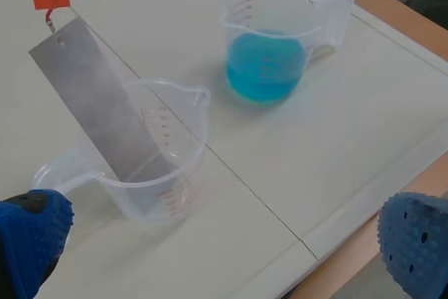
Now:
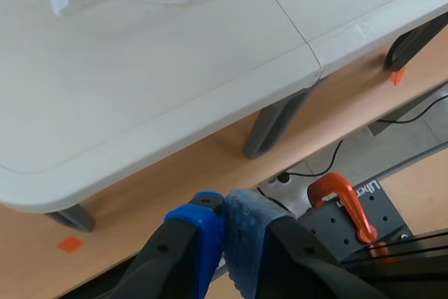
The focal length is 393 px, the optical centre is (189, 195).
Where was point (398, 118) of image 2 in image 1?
hidden
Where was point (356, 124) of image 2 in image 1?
[359, 266]
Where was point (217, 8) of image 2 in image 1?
[208, 218]
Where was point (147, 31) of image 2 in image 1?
[146, 253]
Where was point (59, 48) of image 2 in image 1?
[63, 285]
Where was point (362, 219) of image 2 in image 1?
out of view
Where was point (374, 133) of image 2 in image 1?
hidden
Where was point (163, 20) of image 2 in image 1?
[160, 239]
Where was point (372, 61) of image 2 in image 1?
hidden
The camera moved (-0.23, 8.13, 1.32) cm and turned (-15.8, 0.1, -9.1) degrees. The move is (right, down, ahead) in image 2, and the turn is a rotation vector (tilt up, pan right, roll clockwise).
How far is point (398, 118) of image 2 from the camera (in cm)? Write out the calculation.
Same point in image 1: hidden, so can't triangulate
Estimated depth ≈ 131.2 cm
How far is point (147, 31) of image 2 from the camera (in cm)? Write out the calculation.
Same point in image 1: (146, 253)
Lens distortion: small
Corrected for the turn = (146, 253) rotated by (15.8, -0.1, 9.1) degrees = (145, 137)
Parallax in y = 137 − 31 = 106 px
Pixels from centre = 137 − 195 = -58 px
Depth = (focal length × move down − pixels from centre × move ahead) ÷ parallax = (393 × 8.13 − (-58) × 1.32) ÷ 106 = (3195.09 − (-76.56)) ÷ 106 = 3271.65 ÷ 106 = 30.9 cm
